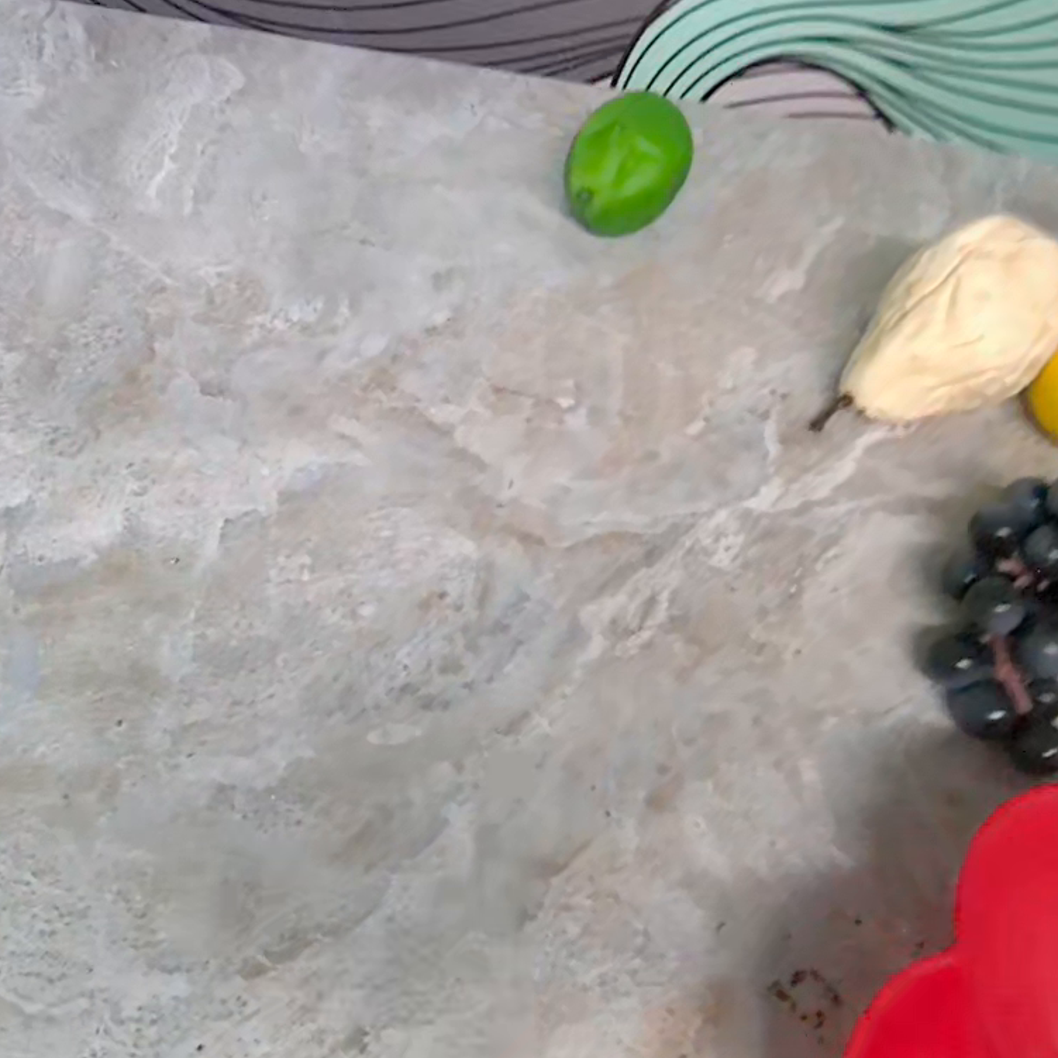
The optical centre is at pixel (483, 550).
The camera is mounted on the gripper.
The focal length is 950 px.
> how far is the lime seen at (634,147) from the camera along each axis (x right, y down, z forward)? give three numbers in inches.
(2.8, -6.9, 16.3)
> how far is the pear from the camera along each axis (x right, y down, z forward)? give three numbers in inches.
(7.7, -3.8, 14.5)
